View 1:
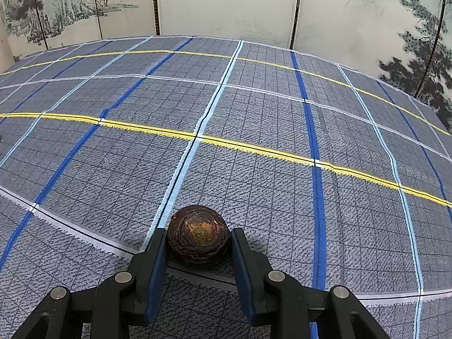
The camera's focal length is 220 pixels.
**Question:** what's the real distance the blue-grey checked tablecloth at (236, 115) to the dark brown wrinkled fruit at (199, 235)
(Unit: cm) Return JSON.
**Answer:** {"answer_cm": 14.0}

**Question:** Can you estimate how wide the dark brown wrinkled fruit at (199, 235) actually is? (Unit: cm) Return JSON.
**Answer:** {"answer_cm": 3.2}

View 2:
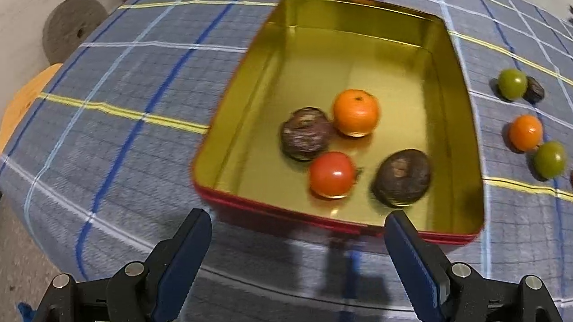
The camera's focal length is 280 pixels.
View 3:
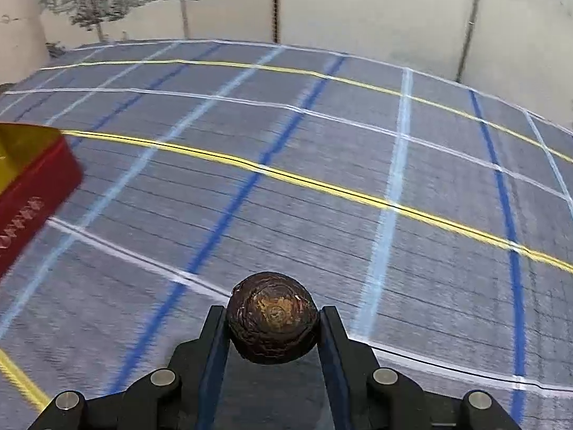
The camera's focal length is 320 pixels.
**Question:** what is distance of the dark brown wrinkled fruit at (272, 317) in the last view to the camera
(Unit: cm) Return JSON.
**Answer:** {"answer_cm": 10.7}

